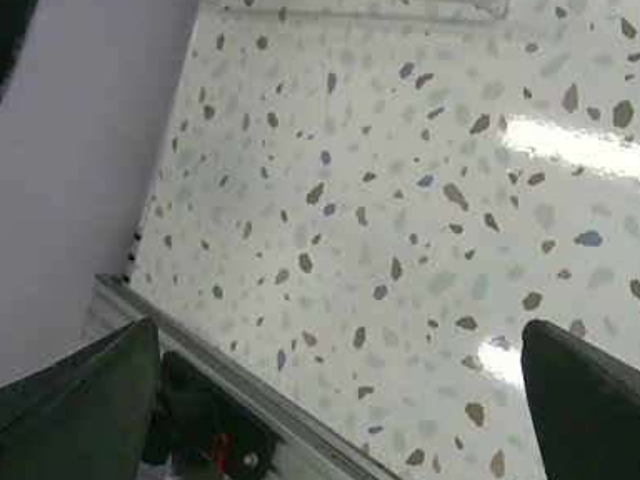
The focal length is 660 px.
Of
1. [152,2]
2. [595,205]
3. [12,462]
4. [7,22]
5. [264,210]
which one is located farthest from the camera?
[152,2]

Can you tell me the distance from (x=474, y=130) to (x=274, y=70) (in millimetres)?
260

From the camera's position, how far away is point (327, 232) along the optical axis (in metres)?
0.62

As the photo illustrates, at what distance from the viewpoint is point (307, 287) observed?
63.3 cm

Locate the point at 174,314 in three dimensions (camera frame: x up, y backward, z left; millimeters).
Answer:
(-88, -777, 171)

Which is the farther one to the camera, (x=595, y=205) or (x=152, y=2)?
(x=152, y=2)

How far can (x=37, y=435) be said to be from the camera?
92mm

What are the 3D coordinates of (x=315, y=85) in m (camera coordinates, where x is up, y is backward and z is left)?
(0.152, -0.653, 0.004)

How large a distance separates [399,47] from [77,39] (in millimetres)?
403

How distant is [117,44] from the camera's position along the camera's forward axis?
806mm

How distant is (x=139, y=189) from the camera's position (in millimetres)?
888

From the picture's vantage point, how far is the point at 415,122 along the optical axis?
0.57 m

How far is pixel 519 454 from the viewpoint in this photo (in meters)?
0.47

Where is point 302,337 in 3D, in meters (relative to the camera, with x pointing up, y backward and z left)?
(-0.094, -0.631, 0.017)

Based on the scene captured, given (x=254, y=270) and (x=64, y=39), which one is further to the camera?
(x=64, y=39)

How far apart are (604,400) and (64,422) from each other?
8.3cm

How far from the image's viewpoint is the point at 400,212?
0.57m

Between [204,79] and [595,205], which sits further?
[204,79]

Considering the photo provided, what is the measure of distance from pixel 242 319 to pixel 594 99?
0.41 m

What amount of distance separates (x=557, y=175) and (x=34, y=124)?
0.59m

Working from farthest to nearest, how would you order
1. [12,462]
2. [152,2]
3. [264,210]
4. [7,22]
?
[152,2]
[264,210]
[7,22]
[12,462]

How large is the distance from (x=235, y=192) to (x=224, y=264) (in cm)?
7.9

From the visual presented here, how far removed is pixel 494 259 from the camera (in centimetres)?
50.1
